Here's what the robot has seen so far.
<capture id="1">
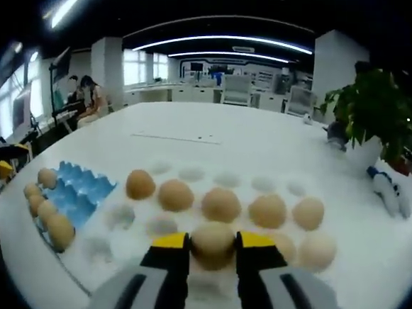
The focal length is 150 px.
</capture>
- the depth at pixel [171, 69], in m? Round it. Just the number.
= 5.9
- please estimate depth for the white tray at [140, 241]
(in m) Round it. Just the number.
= 0.1
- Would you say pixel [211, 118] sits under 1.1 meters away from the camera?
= yes
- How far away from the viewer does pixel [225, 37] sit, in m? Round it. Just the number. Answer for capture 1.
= 3.6
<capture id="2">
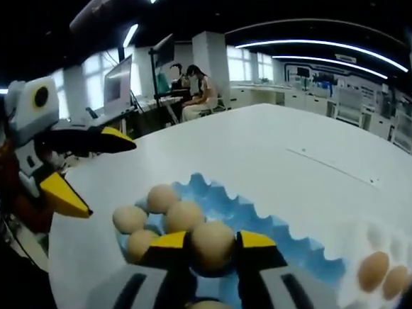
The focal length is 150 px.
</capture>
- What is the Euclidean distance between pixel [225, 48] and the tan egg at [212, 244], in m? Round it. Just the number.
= 4.8
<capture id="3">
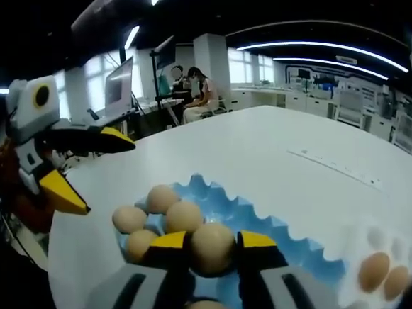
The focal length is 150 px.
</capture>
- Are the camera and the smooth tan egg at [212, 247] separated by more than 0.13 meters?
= no
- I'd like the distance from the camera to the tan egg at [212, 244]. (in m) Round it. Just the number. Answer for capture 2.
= 0.1
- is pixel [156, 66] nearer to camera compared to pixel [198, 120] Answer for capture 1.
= no
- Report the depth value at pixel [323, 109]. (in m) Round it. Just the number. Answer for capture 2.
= 1.7
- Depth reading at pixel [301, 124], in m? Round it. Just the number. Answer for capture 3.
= 0.5
